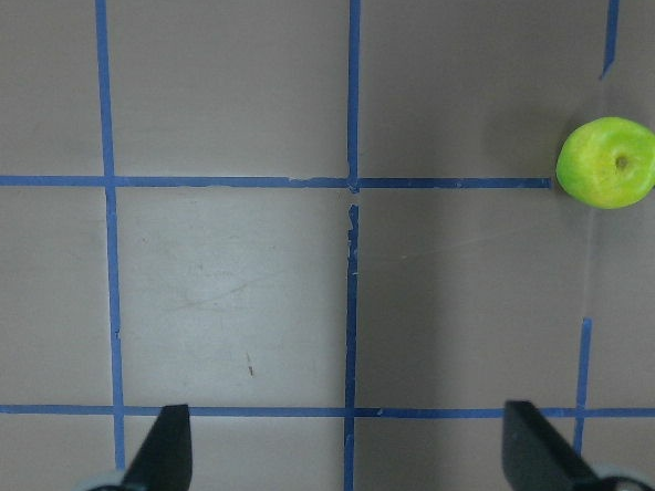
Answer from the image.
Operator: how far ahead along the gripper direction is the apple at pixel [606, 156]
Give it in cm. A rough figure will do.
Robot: 29 cm forward.
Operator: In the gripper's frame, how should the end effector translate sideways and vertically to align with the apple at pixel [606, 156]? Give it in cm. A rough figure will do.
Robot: It's 24 cm to the right and 9 cm up in the gripper's frame.
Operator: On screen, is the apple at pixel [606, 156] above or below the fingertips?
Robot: In the image, the apple at pixel [606, 156] is above the fingertips.
